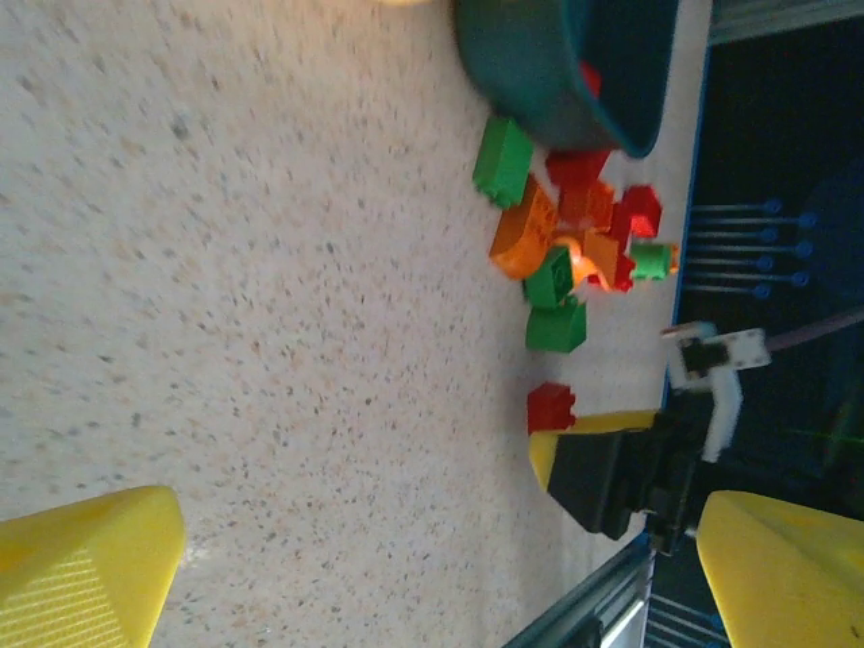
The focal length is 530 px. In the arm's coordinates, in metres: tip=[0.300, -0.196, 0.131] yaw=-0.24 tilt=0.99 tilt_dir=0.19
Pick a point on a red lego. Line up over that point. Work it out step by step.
Red lego: pixel (550, 401)
Where the gripper would land: (135, 406)
Gap right in the image ≈ 0.263 m
Gap up in the image ≈ -0.053 m
Image right, in the arm's axes = (cos(yaw), sin(yaw)) = (cos(-0.24), sin(-0.24)) = (0.971, -0.238)
Image up, in the arm's axes = (-sin(yaw), cos(yaw)) = (0.238, 0.971)
Move = gap right × image right + gap up × image up = 0.263 × (0.971, -0.238) + (-0.053) × (0.238, 0.971) = (0.243, -0.114) m
Goal = tip + move = (0.300, -0.196) + (0.243, -0.114) = (0.543, -0.310) m
Distance to move = √(0.243² + (-0.114)²) = 0.268 m
Lined up already (within 0.02 m)? 0.268 ≥ 0.02, so no
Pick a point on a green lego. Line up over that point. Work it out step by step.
Green lego: pixel (502, 165)
Where the gripper would land: (135, 406)
Gap right in the image ≈ 0.191 m
Gap up in the image ≈ 0.097 m
Image right, in the arm's axes = (cos(yaw), sin(yaw)) = (cos(-0.24), sin(-0.24)) = (0.971, -0.238)
Image up, in the arm's axes = (-sin(yaw), cos(yaw)) = (0.238, 0.971)
Move = gap right × image right + gap up × image up = 0.191 × (0.971, -0.238) + 0.097 × (0.238, 0.971) = (0.209, 0.049) m
Goal = tip + move = (0.300, -0.196) + (0.209, 0.049) = (0.509, -0.147) m
Distance to move = √(0.209² + 0.049²) = 0.215 m
Lined up already (within 0.02 m)? 0.215 ≥ 0.02, so no
